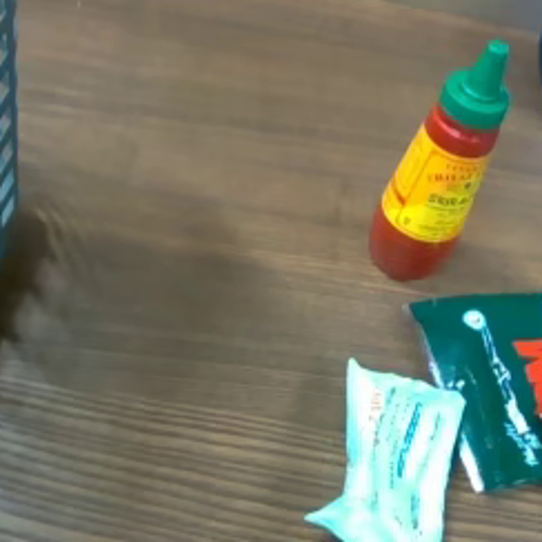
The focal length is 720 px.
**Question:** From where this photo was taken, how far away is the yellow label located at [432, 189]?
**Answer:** Approx. 46 centimeters.

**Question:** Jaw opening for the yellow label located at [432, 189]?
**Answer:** Approx. 5 centimeters.

